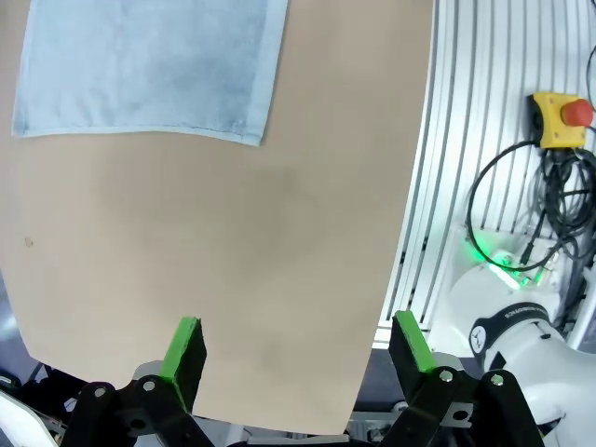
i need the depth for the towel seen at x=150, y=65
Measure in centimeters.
29.7
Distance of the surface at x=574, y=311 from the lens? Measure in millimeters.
470
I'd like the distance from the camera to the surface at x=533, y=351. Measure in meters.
0.296
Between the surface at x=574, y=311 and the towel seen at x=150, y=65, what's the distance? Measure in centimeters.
76.9
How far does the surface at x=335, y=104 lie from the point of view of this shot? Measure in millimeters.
301
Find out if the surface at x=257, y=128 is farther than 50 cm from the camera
no
